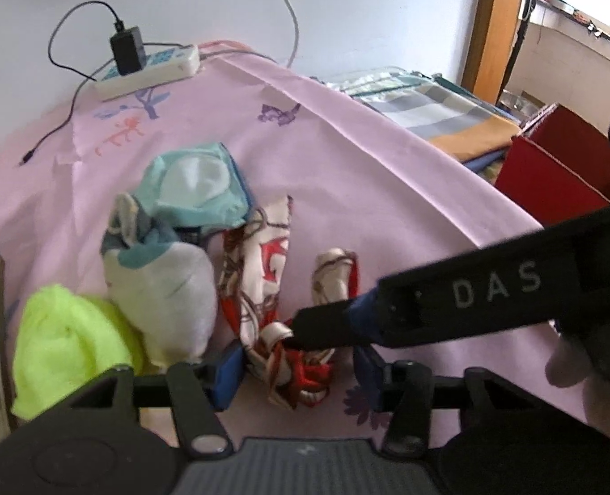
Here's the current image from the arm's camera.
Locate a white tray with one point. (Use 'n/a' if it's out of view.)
n/a
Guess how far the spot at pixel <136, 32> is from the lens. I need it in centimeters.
Around 35.7 centimeters.
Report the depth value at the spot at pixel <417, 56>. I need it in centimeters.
Around 88.3 centimeters.
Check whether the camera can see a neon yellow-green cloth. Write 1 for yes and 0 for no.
1
